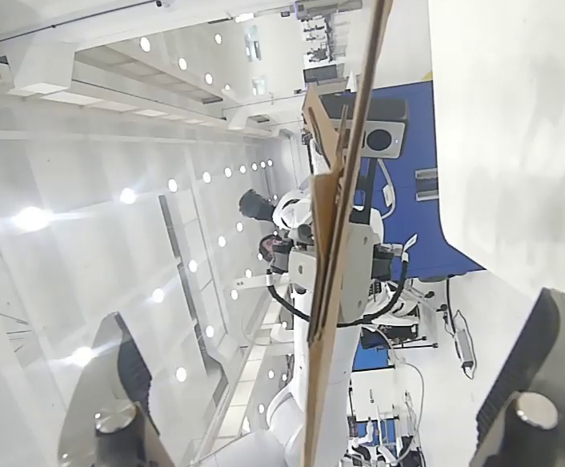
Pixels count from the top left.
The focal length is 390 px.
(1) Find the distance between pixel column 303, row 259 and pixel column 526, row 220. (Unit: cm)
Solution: 21.5 cm
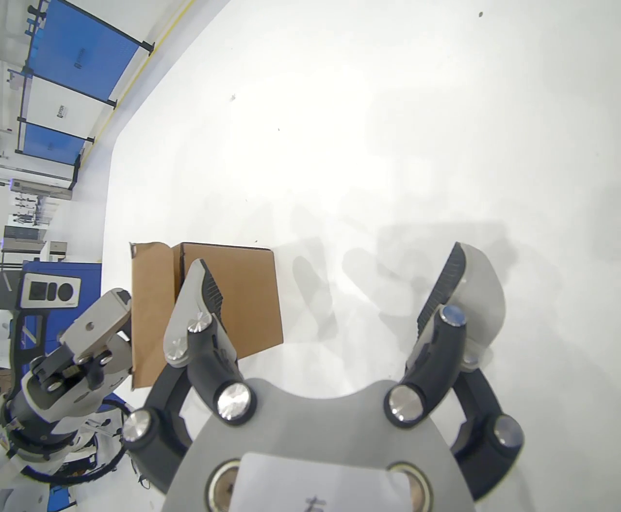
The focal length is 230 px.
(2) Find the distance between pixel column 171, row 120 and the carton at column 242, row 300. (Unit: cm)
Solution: 37.8 cm
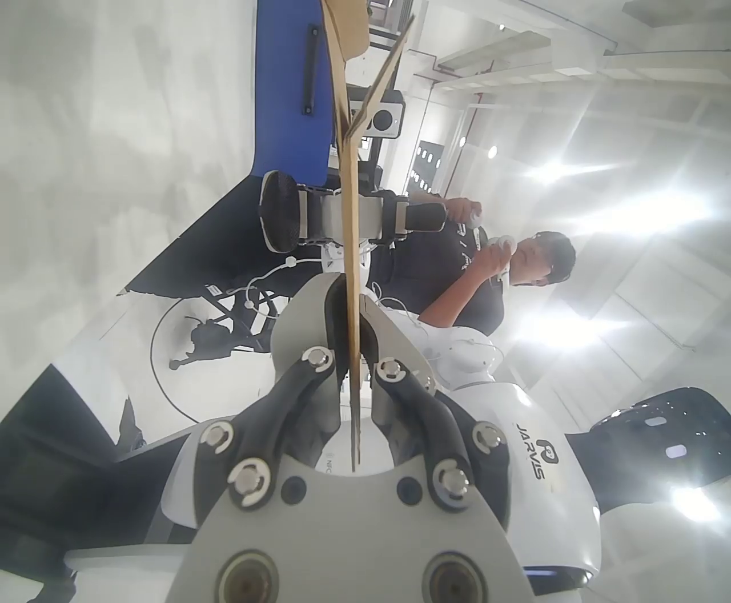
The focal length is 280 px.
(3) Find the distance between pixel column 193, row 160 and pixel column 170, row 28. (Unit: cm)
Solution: 12.5 cm
